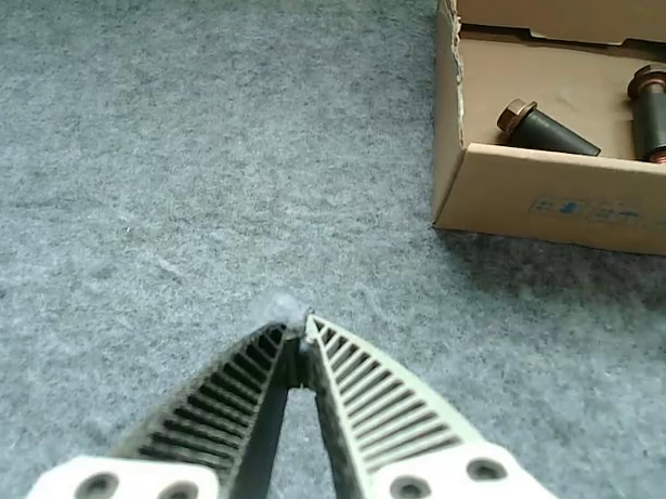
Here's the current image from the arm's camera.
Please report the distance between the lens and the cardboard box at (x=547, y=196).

7.1 inches

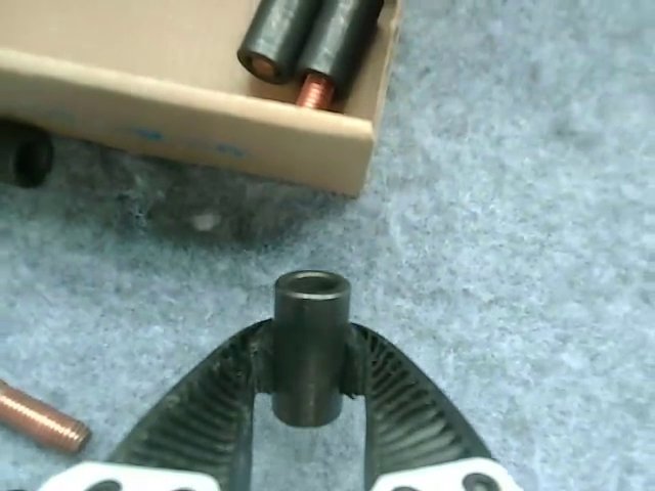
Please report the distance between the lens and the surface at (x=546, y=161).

6.0 inches

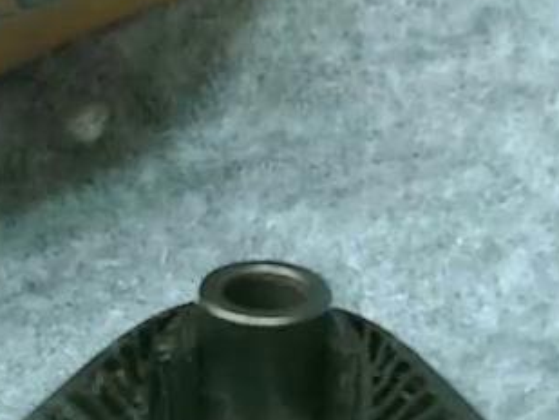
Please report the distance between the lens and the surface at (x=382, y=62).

5.6 inches

